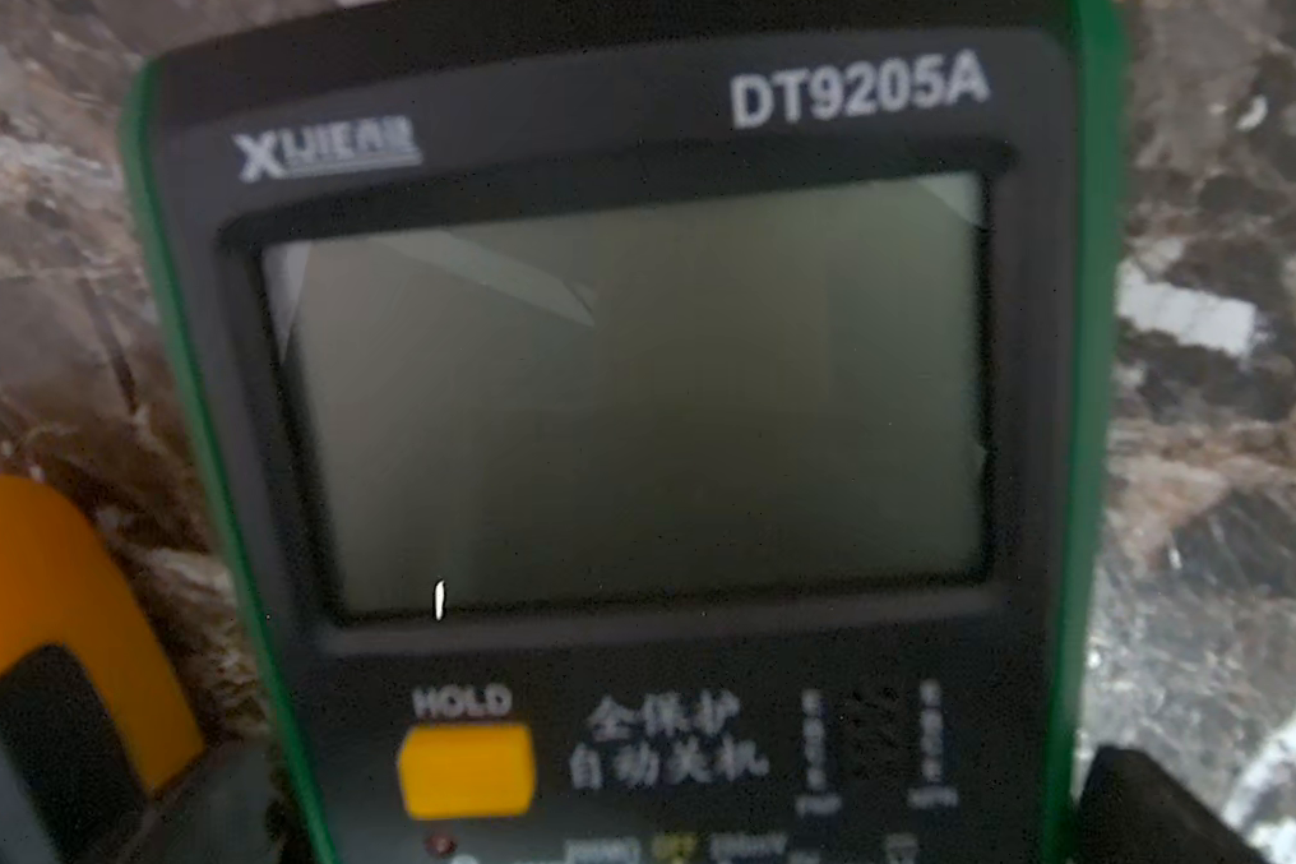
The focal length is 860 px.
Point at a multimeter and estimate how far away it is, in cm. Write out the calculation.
Pixel: (632, 264)
Edges: (215, 518), (1094, 507)
Apparent span = √((1094 − 215)² + (518 − 507)²) = 879 px
True span ≈ 8.1 cm
Depth = focal length × true span / apparent span = 860 × 8.1 / 879 = 7.9 cm
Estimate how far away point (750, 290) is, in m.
0.074
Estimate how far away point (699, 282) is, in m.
0.074
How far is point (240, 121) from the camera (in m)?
0.071
